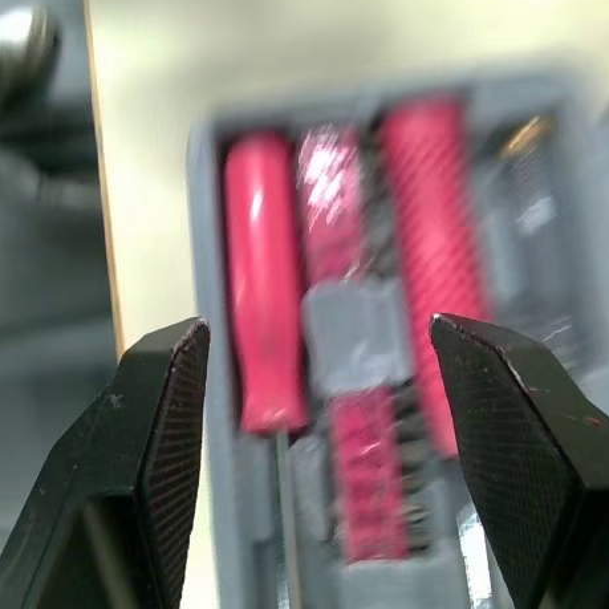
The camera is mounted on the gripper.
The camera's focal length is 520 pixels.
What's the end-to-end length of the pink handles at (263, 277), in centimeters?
9.2

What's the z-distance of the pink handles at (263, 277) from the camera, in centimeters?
16.0

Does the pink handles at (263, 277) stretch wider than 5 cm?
no

